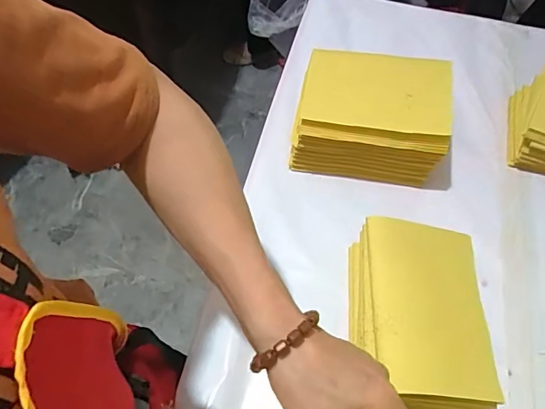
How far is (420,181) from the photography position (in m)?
0.536

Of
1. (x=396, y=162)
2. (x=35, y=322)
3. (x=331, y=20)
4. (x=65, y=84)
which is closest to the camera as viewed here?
(x=35, y=322)

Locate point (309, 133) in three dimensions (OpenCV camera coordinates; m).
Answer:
(0.040, -0.077, 0.501)

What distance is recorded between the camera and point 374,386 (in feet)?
0.888

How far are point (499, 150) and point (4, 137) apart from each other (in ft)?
1.756

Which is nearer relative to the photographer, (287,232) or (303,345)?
(303,345)

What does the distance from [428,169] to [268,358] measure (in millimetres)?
335

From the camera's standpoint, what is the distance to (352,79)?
0.510 metres

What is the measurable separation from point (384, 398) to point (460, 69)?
57.9 centimetres

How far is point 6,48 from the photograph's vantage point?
213mm

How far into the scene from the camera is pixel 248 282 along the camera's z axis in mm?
279

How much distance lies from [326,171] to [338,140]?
57mm

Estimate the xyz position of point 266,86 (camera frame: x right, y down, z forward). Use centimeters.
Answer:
(-2.3, -48.0, 188.8)

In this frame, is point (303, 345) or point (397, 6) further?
point (397, 6)

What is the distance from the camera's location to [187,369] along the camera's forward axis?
431 mm

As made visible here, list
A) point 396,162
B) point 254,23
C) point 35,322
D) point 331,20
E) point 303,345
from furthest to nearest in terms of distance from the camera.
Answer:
point 254,23 → point 331,20 → point 396,162 → point 303,345 → point 35,322

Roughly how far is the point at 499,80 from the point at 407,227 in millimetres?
356

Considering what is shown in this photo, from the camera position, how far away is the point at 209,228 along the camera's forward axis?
28.7 centimetres

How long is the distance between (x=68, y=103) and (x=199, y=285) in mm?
1245

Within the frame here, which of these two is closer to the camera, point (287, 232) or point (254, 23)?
point (287, 232)

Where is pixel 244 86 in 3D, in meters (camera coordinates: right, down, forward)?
(-0.112, -0.490, 1.924)

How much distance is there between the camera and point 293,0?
1319 mm

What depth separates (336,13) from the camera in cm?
73.1
